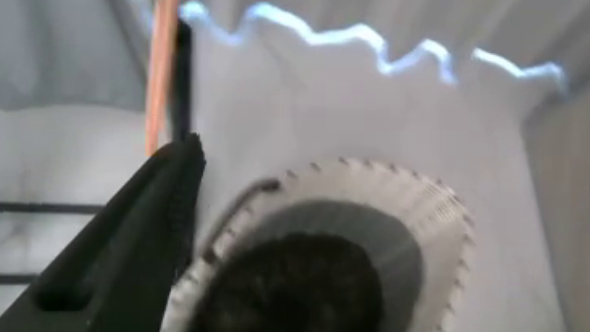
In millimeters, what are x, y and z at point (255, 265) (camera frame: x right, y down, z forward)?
(-78, 204, 1096)

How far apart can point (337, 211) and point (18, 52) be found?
532mm

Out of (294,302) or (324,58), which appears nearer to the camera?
(294,302)

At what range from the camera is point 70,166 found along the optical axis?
117.3 cm

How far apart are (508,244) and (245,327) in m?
0.678

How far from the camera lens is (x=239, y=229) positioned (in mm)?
727

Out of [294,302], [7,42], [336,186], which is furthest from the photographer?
[294,302]

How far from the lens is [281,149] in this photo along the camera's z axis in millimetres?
1271

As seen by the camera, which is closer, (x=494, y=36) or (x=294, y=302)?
(x=294, y=302)

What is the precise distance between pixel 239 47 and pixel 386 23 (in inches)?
15.23

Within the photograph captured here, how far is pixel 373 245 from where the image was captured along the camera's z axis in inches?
39.76

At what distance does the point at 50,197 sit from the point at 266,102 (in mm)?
517

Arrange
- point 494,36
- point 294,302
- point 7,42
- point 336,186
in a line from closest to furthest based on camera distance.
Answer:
point 7,42, point 336,186, point 294,302, point 494,36

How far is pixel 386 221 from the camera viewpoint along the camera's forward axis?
92.8cm

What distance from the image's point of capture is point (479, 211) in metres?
1.298

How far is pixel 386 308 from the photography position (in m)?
0.988

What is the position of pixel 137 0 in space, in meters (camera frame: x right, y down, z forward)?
(-0.385, -0.411, 1.342)

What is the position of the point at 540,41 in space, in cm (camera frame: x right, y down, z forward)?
(67.9, -34.6, 136.3)

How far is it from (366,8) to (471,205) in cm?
57.7

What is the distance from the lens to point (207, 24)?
137.3 centimetres

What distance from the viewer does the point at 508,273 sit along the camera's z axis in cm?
123.5

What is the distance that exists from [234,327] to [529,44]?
1065mm
